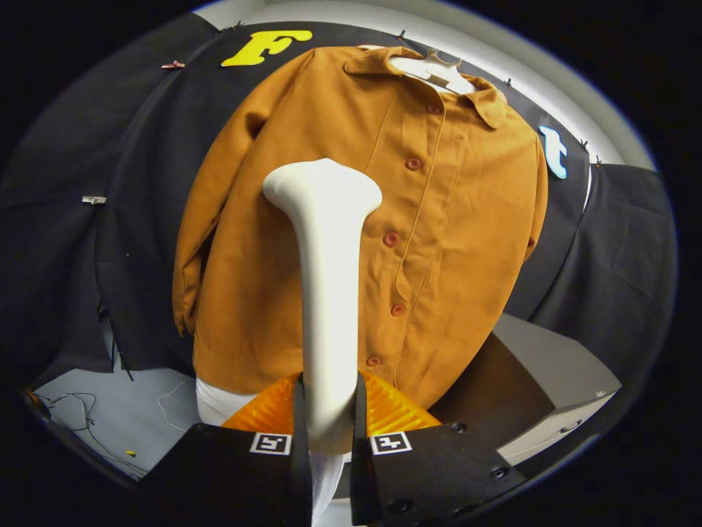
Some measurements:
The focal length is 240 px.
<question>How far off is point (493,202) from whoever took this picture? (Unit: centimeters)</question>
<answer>24.2</answer>
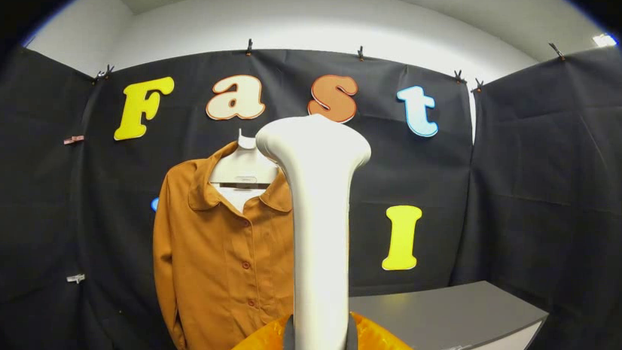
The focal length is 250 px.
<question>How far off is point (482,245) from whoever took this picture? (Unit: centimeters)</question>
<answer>86.8</answer>
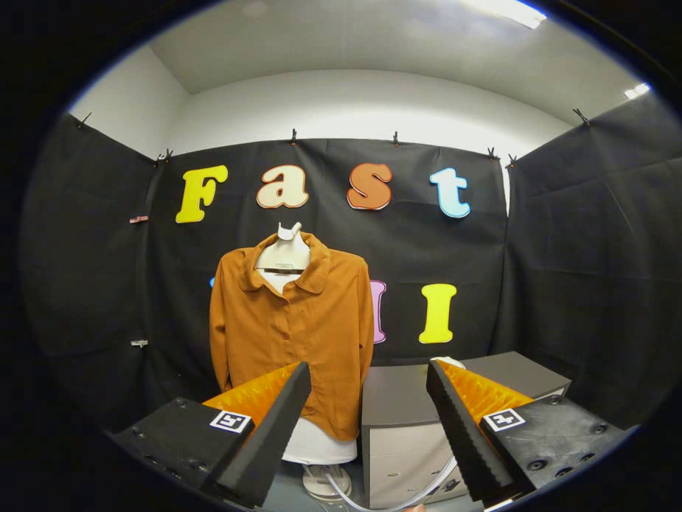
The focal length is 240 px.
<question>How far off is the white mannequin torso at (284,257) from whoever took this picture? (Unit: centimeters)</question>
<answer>60.5</answer>
